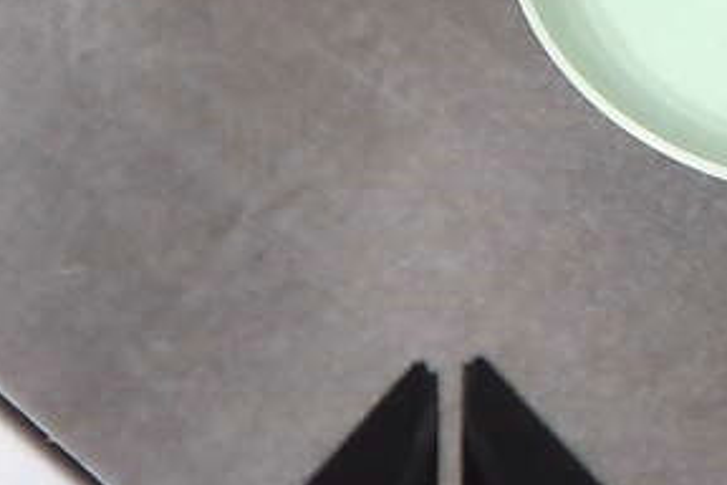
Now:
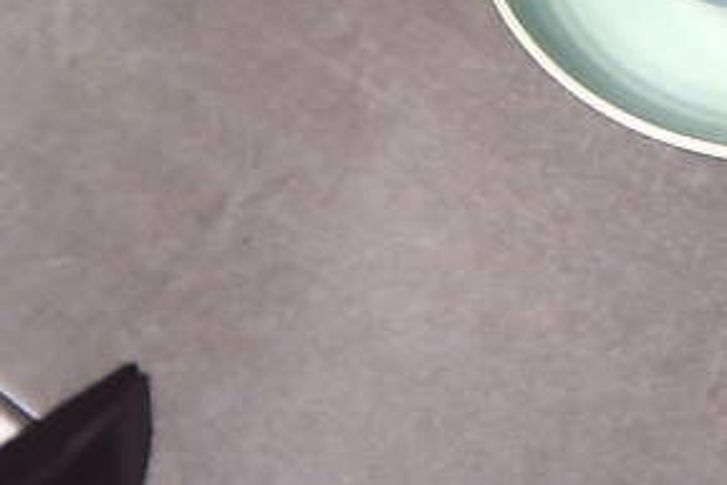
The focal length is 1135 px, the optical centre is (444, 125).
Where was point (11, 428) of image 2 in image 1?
[20, 444]
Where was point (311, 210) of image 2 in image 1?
[327, 226]
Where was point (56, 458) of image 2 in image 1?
on the gripper
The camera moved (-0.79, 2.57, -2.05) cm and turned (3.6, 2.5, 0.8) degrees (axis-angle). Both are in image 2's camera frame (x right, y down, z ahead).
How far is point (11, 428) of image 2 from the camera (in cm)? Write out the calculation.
Match in image 1: (20, 444)
Lens distortion: small
With the camera's turn undone = (20, 444) rotated by (-3.6, -2.5, -0.8) degrees = (-42, 535)
Parallax in y = 535 - 428 = 107 px
Pixels from centre = 535 - 125 = 410 px
Depth = (focal length * move down - pixels from centre * move ahead) / parallax = (1135 * 2.57 - 410 * (-2.05)) / 107 = (2916.95 - (-840.5)) / 107 = 3757.45 / 107 = 35.1 cm
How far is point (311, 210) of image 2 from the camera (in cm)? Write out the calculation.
Match in image 1: (327, 226)
Lens distortion: small
With the camera's turn undone = (327, 226) rotated by (-3.6, -2.5, -0.8) degrees = (278, 301)
Parallax in y = 301 - 210 = 91 px
Pixels from centre = 301 - 125 = 176 px
Depth = (focal length * move down - pixels from centre * move ahead) / parallax = (1135 * 2.57 - 176 * (-2.05)) / 91 = (2916.95 - (-360.8)) / 91 = 3277.75 / 91 = 36.0 cm
